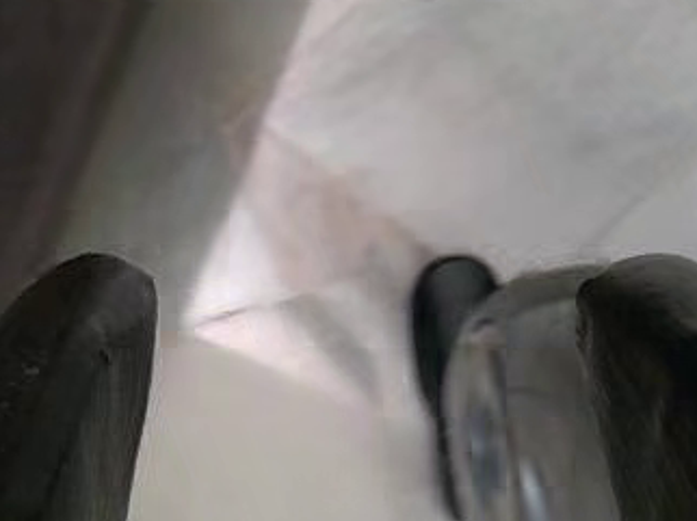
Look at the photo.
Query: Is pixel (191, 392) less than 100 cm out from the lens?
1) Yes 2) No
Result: 1) Yes
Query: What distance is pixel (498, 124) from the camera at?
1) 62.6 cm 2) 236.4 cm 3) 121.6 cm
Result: 1) 62.6 cm
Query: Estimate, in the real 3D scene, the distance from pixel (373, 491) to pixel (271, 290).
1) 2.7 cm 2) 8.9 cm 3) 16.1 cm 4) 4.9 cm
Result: 3) 16.1 cm
